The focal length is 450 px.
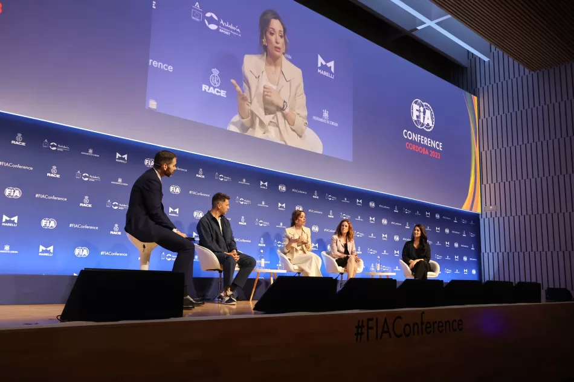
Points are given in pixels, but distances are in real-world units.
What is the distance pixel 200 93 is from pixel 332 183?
108 inches

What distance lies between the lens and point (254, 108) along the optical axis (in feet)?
19.2

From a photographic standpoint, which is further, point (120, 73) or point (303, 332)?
point (120, 73)

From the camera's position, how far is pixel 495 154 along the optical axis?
977 centimetres

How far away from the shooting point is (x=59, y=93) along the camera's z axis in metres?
4.30

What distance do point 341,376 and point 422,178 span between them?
6.97 meters

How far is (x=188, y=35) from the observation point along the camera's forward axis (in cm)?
527

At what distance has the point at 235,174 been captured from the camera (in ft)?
19.5

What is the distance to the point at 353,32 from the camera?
7.34m

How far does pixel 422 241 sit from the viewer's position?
6762 mm

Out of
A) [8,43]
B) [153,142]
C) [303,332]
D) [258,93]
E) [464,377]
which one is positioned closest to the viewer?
[303,332]

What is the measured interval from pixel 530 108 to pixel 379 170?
4.17m

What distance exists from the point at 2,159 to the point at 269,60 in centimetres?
342

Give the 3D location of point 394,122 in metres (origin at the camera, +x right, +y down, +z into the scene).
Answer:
(1.90, -1.21, 7.95)

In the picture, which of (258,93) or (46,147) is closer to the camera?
(46,147)

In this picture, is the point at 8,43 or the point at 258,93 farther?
the point at 258,93

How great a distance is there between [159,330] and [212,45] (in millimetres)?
4706

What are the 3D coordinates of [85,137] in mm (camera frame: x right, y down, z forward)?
(-2097, -560, 4672)

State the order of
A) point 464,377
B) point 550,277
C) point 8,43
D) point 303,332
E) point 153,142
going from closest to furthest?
1. point 303,332
2. point 464,377
3. point 8,43
4. point 153,142
5. point 550,277

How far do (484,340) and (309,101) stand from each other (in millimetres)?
4558

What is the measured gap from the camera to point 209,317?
1.53m

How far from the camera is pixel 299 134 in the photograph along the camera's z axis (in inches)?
248

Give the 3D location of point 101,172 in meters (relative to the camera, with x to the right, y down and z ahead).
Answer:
(-1.97, -0.20, 4.77)
